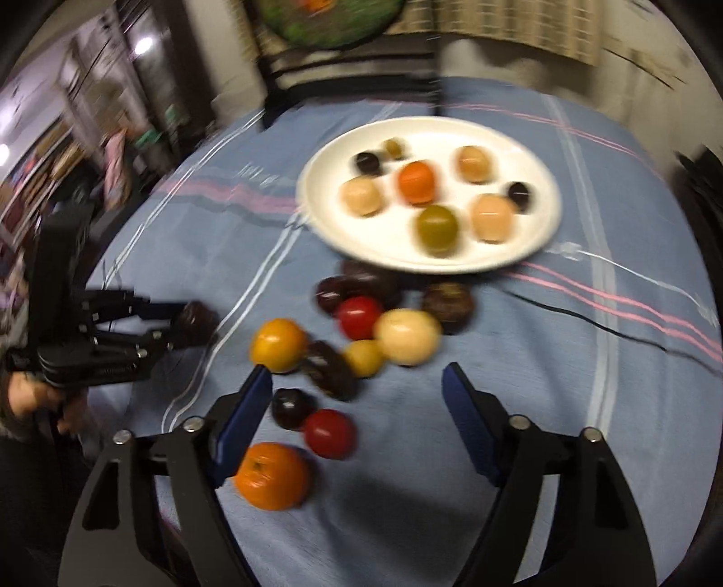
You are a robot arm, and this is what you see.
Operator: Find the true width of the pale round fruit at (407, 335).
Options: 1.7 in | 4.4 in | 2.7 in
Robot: 1.7 in
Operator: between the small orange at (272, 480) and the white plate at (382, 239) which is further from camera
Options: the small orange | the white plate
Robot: the white plate
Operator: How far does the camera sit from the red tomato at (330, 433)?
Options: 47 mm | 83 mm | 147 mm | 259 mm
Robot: 147 mm
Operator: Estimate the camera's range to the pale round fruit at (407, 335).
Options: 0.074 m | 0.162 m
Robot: 0.162 m
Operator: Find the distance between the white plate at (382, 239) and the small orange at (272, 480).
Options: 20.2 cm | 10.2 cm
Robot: 20.2 cm
